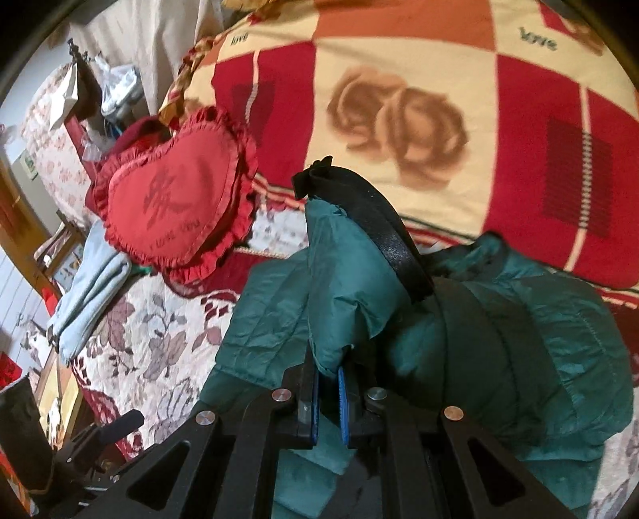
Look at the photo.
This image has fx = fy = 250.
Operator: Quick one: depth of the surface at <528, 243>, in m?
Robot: about 0.218 m
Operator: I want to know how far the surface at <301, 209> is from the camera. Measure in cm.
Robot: about 37.8 cm
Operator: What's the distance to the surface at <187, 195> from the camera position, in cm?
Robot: about 40.8 cm
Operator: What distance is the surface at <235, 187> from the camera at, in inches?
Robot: about 16.5 in
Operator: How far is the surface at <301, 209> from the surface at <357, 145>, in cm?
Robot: about 13.5 cm
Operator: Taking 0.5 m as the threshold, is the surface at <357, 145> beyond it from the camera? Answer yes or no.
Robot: no
